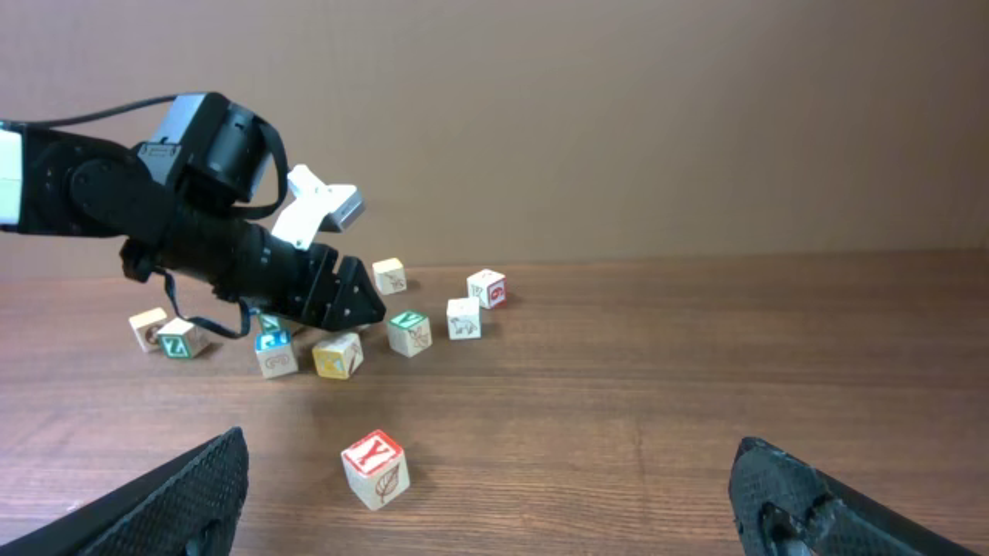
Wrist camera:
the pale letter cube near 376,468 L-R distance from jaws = 0.070 meters to the left
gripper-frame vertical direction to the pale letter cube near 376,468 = down
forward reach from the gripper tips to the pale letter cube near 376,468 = 0.157 meters
